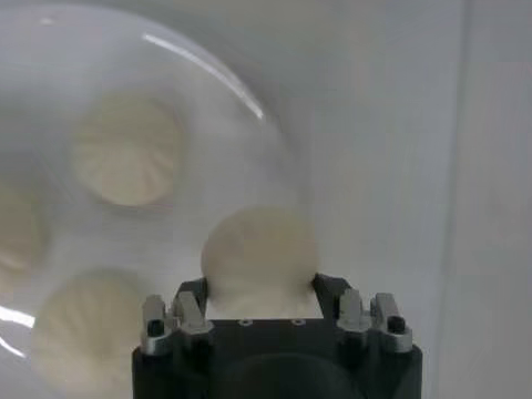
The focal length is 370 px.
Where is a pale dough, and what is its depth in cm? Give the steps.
Position in the image: (129, 139)
Opposite edges: (74, 137), (179, 163)
Apparent size = sqrt((179 - 74)^2 + (163 - 137)^2) = 108 px
Actual size ≈ 7.8 cm
Distance = focal length * actual size / apparent size = 370 * 7.8 / 108 = 26.7 cm
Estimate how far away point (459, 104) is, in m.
0.39
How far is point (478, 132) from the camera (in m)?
0.38
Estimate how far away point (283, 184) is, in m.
0.30
